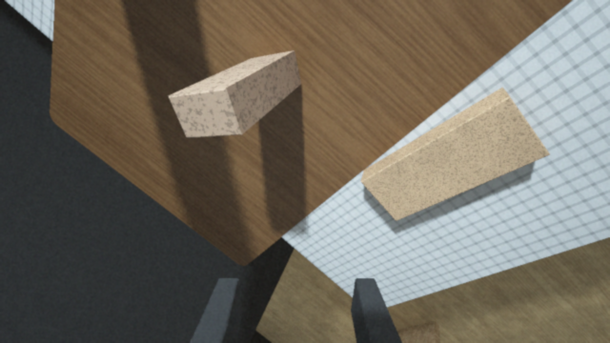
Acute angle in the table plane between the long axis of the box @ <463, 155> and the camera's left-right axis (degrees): 45
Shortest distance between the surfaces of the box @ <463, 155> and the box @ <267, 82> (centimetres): 9
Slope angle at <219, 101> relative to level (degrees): 0
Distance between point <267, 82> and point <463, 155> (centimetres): 14
